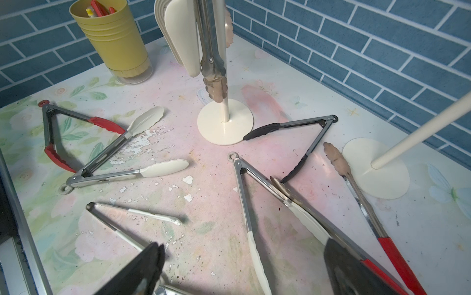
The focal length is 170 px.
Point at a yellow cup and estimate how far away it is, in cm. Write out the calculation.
Location: (112, 33)
Edges: (96, 51), (136, 23)
Size in pixels = √((136 − 96)² + (51 − 23)²) = 49 px
True size ≈ 11.2 cm
Distance from the camera = focal length × true size ÷ size in pixels = 170 × 11.2 ÷ 49 = 38.9 cm
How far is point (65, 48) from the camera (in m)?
0.49
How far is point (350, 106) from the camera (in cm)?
46.4
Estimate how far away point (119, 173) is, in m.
0.32
